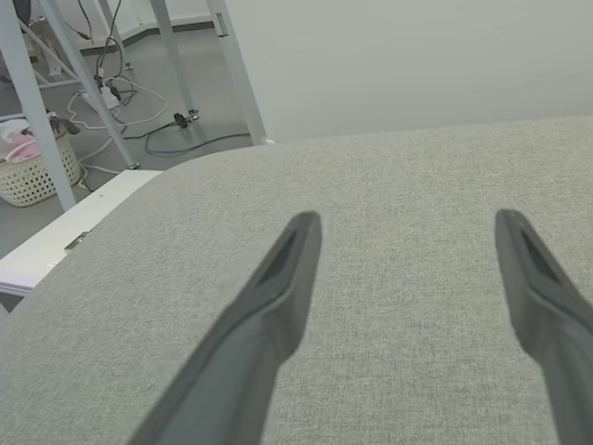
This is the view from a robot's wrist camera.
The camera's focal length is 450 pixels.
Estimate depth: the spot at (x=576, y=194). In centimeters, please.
28.4 cm
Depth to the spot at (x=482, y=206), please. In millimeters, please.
302 mm
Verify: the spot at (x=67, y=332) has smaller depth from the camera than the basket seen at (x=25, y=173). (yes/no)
Yes
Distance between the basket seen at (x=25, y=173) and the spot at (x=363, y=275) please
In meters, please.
1.339 m
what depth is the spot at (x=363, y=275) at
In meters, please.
0.284 m
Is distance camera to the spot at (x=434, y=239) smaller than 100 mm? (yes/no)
No
